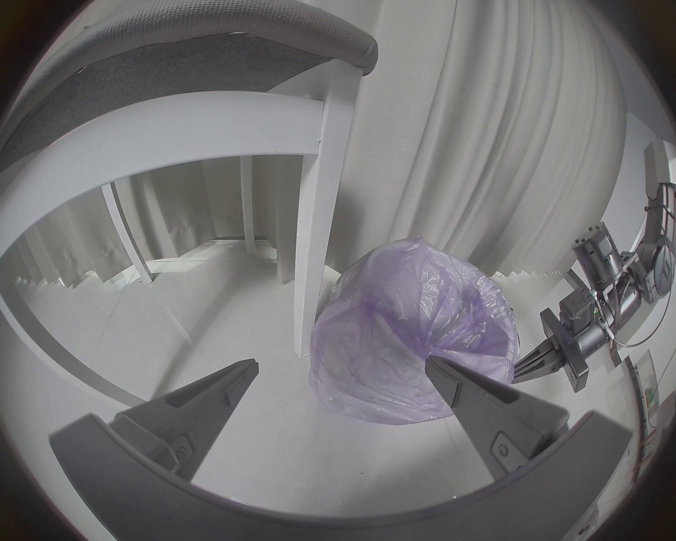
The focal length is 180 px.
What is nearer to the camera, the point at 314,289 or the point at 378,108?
the point at 314,289

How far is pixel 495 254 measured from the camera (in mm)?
586

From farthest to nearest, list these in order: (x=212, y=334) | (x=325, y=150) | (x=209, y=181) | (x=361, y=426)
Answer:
(x=209, y=181) → (x=212, y=334) → (x=361, y=426) → (x=325, y=150)

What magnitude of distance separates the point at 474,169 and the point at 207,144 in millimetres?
512

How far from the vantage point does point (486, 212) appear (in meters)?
0.494

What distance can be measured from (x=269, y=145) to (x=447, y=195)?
0.427 metres

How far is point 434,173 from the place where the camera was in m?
0.365

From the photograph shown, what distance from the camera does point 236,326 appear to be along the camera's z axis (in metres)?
0.364

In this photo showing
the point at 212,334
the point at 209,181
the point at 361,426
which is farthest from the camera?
the point at 209,181

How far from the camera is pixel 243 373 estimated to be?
77mm

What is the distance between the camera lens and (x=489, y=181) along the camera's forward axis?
1.377ft

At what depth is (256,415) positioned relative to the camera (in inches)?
9.64

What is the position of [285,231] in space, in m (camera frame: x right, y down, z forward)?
(-0.110, -0.083, 0.376)

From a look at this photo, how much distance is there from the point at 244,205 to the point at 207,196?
0.430ft

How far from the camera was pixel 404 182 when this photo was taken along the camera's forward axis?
0.336 meters

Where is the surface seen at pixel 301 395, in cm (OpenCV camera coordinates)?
(-6.4, 22.7, 28.8)

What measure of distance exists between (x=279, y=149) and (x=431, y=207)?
414 mm

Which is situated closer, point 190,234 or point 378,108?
point 378,108

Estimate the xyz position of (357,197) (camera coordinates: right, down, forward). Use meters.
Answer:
(0.046, -0.165, 0.393)

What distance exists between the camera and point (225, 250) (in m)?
0.543

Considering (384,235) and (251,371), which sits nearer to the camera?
(251,371)

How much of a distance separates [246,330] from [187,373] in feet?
0.501

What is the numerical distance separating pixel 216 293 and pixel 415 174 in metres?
0.585
